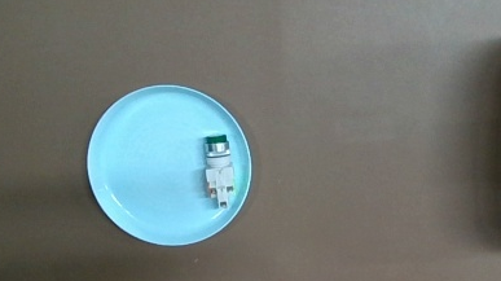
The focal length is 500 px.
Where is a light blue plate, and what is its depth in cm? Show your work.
Position in the image: (145, 162)
Edge pixels: (88, 165), (250, 165)
Apparent size = 250 − 88 = 162 px
True size ≈ 18.4 cm
Distance from the camera = focal length × true size / apparent size = 500 × 18.4 / 162 = 56.8 cm
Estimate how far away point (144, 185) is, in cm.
58.5
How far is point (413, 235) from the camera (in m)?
0.613
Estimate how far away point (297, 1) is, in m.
0.549
